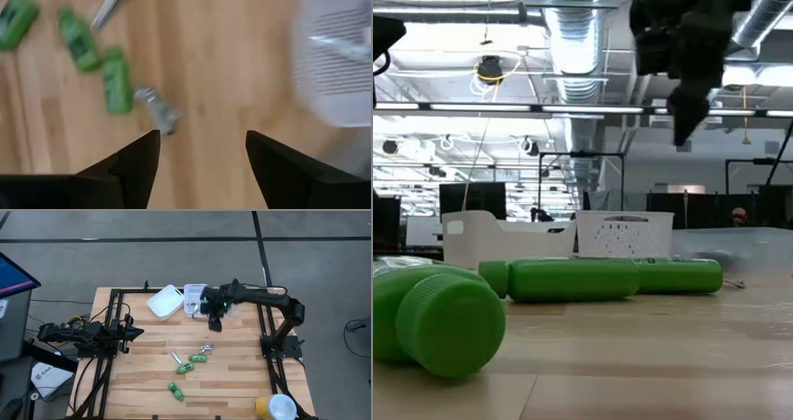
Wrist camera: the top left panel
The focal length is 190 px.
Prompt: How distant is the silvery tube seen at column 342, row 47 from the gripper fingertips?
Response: 250 mm

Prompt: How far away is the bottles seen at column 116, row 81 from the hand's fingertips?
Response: 206 mm

